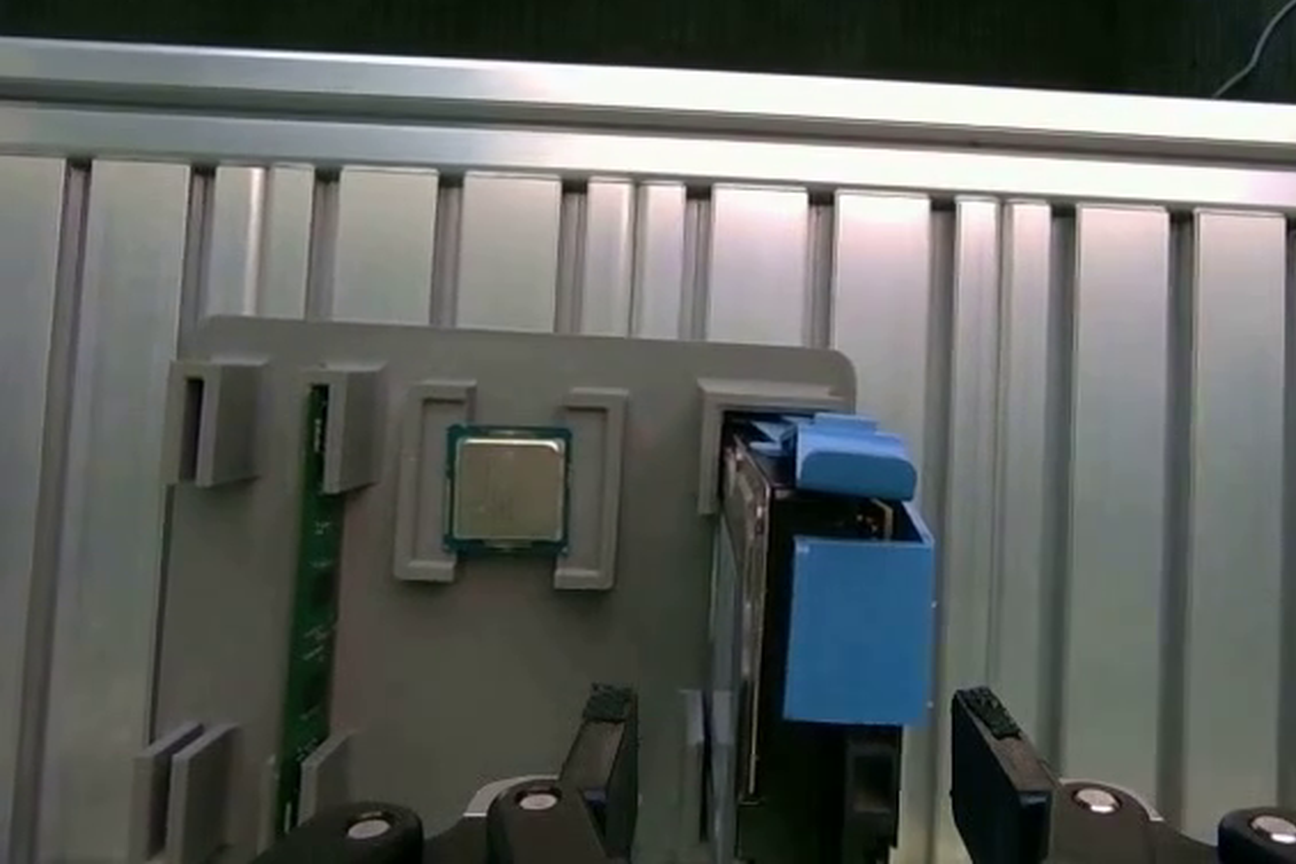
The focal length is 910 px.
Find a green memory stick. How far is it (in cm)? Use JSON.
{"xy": [299, 610], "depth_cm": 25.2}
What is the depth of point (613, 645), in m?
0.275
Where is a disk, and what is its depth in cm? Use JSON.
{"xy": [852, 610], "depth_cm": 12.9}
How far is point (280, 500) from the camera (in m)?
0.274
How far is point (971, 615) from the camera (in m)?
0.287
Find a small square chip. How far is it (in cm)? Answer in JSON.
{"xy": [508, 489], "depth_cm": 26.4}
